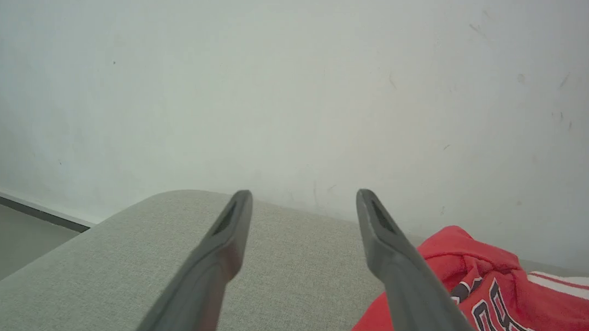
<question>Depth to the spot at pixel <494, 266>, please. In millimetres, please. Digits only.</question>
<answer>264</answer>
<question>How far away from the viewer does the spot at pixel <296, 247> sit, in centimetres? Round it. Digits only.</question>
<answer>36</answer>
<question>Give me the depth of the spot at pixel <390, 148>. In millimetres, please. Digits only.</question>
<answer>503</answer>
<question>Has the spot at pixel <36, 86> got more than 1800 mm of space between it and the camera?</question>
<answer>No</answer>
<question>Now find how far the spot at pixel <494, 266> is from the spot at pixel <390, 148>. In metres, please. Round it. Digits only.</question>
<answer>0.28</answer>
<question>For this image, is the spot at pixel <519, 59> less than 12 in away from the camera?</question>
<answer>No</answer>
